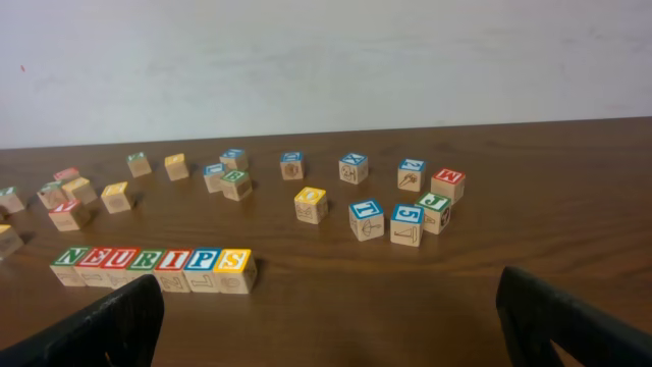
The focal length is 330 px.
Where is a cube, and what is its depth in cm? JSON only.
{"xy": [365, 215], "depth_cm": 35.1}
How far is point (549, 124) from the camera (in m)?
0.56
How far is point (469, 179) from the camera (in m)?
0.44
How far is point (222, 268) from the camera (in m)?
0.31
